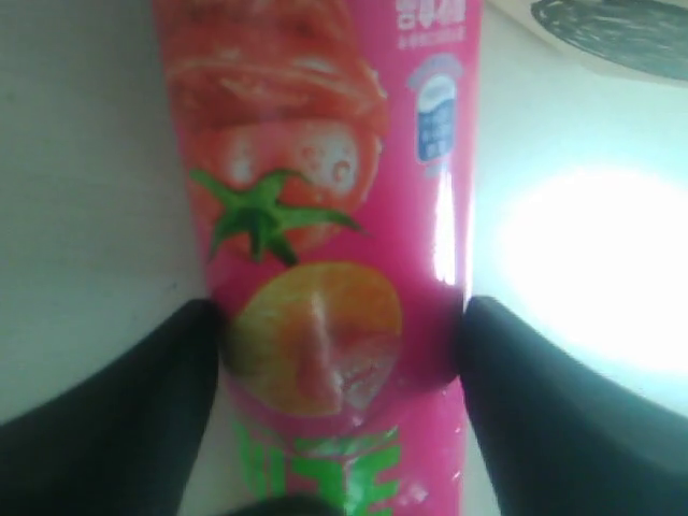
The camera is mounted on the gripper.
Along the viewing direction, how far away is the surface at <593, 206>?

around 26.2 cm

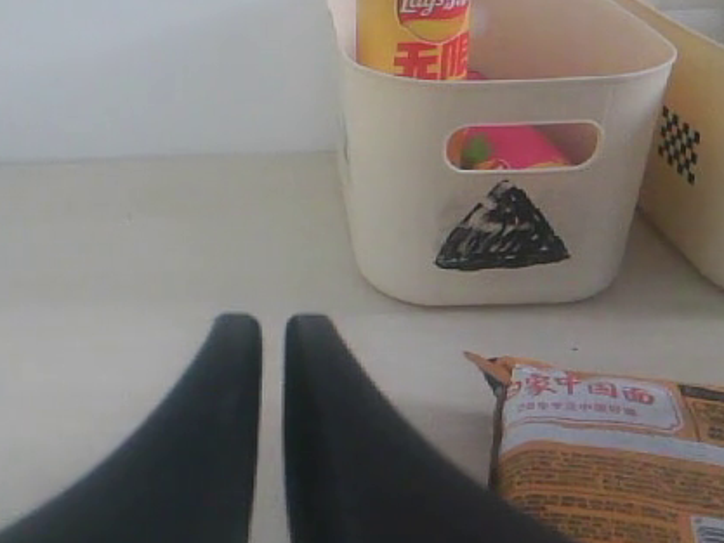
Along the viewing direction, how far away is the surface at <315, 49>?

around 65.1 cm

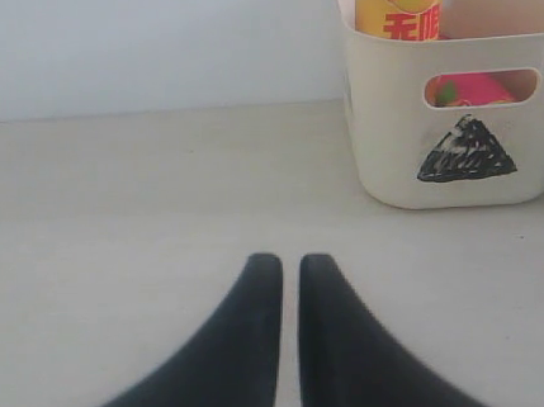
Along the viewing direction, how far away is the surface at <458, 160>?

around 45.4 cm

